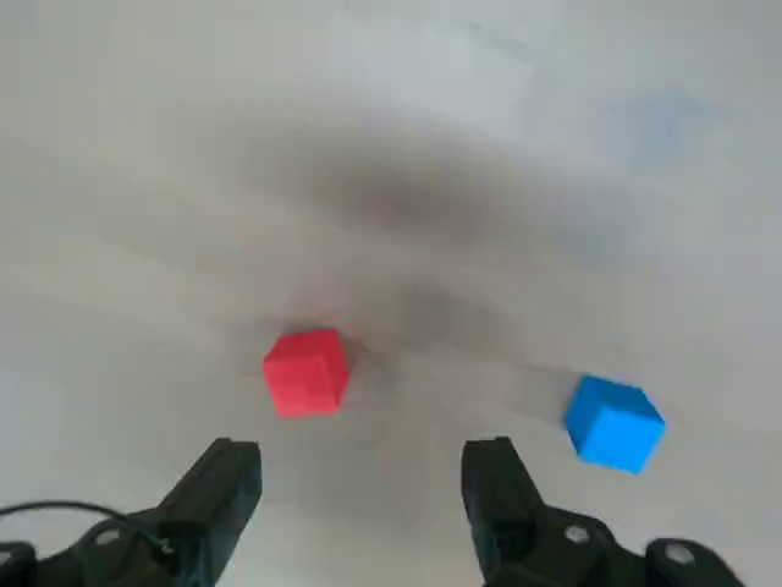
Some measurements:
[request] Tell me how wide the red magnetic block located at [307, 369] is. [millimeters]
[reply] 48 millimeters
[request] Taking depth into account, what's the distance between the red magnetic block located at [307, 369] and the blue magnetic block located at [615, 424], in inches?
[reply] 6.5 inches
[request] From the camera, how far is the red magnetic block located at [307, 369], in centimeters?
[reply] 25.1 centimeters
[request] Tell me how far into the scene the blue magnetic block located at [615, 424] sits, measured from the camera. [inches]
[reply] 9.7 inches
